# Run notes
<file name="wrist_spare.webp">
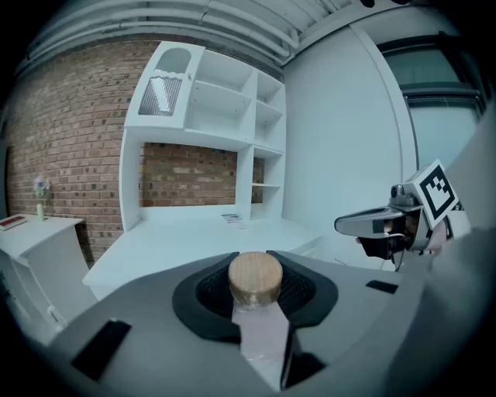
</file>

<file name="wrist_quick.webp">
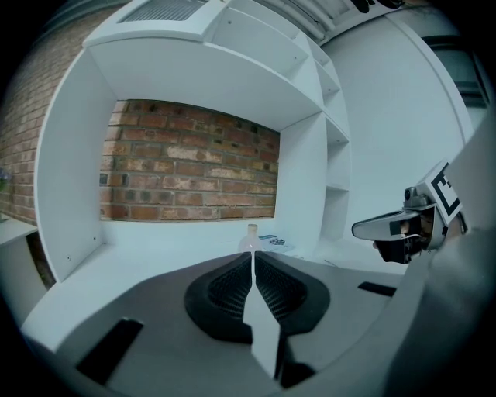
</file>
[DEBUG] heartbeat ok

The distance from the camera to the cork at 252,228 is thirty-four centimetres.
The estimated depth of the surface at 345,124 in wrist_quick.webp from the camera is forty-four centimetres.
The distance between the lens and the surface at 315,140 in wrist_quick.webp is thirty-five centimetres.
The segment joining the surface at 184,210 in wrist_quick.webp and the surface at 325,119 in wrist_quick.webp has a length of sixty-two centimetres.
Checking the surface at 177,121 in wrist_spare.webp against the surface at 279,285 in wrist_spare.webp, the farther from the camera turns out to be the surface at 177,121 in wrist_spare.webp.
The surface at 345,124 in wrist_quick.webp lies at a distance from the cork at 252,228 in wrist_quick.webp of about sixty-eight centimetres.
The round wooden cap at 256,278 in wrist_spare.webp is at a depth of seven centimetres.
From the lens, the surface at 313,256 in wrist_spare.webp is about fifty-nine centimetres away.
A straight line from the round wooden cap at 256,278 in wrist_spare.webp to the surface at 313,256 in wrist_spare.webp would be sixty-nine centimetres long.
